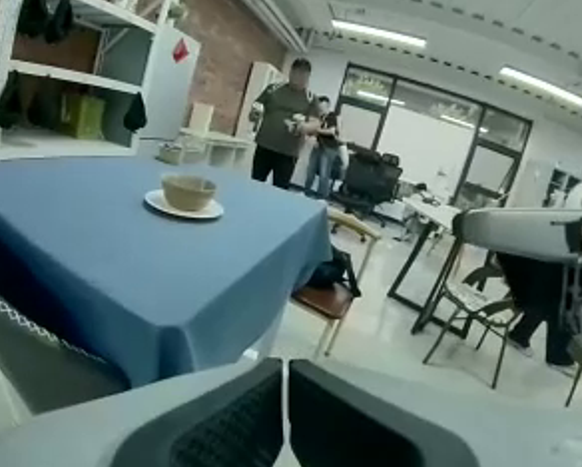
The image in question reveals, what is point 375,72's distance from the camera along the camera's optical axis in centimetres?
461.4

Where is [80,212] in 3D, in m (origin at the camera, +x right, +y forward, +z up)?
(-0.323, 0.406, 0.029)

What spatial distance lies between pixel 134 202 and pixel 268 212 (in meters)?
0.305

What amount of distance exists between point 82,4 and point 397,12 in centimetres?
320.6

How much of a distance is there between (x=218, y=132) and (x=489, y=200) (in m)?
4.483

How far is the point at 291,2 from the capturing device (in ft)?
12.480

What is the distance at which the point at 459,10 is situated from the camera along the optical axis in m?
2.665

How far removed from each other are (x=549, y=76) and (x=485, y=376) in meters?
4.276

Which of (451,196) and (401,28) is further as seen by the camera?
(451,196)

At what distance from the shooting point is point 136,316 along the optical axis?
0.258 metres

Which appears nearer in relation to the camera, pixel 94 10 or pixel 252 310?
pixel 252 310

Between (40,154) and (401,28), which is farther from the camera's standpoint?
(401,28)

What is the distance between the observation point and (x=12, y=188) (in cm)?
39.1

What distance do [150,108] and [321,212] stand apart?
1730 mm

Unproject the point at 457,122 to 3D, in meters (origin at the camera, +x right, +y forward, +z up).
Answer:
(2.763, 4.436, 1.796)

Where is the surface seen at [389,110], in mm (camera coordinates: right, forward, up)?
(1666, 4689, 2043)

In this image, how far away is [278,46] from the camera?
475.3 centimetres

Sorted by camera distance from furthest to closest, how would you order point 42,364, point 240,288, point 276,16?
point 276,16
point 240,288
point 42,364

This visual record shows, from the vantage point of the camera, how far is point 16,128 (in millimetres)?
1443

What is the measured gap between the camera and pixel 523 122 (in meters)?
4.153

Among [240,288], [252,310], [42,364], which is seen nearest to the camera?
[42,364]

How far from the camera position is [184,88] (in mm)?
2191

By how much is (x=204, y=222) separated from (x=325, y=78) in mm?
5187
